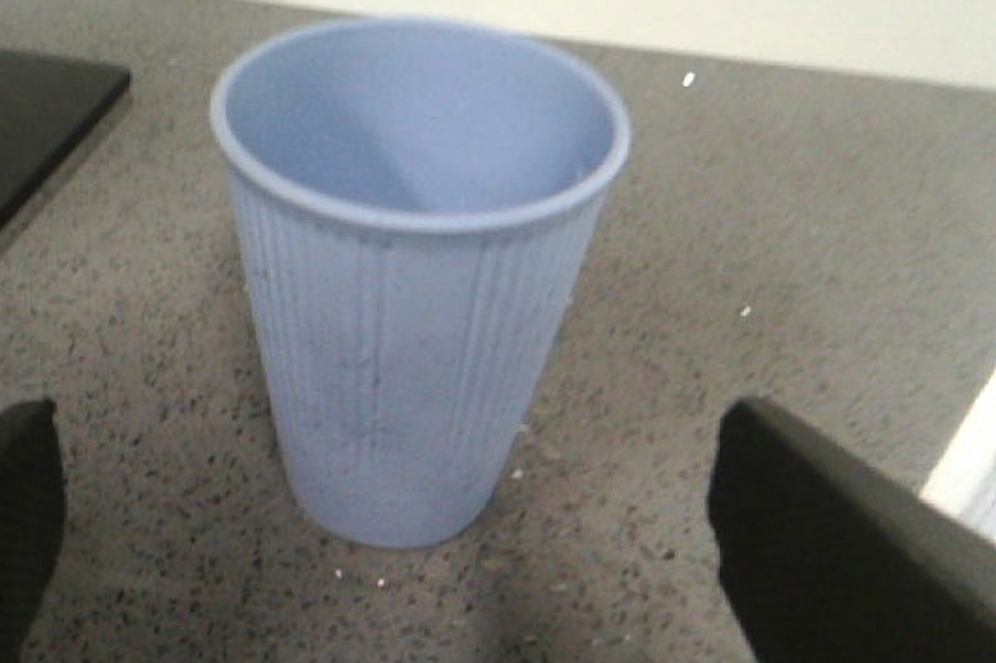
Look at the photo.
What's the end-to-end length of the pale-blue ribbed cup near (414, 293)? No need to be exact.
111 millimetres
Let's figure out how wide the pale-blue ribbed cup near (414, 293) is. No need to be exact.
70 millimetres
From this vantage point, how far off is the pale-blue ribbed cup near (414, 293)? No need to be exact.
157 millimetres
